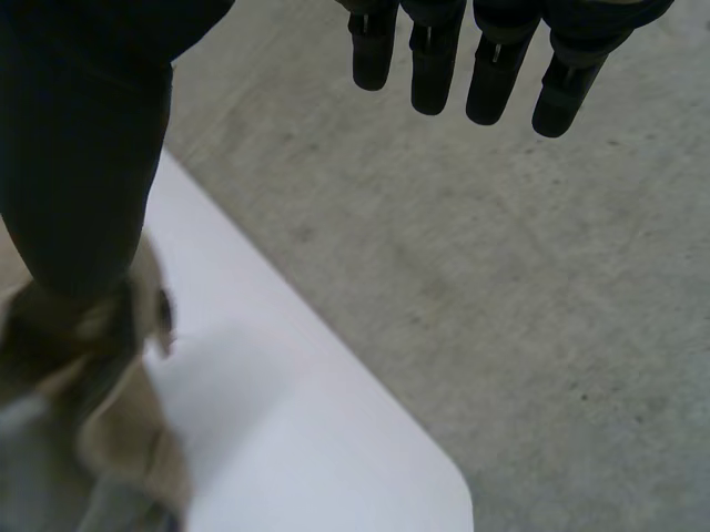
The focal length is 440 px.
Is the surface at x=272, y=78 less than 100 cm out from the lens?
Yes
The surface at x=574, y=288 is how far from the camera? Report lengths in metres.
0.57
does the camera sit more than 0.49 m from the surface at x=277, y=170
Yes
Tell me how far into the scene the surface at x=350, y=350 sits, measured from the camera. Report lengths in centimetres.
66
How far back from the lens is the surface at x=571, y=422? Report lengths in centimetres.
61
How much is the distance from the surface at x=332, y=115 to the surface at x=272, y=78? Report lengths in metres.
0.10
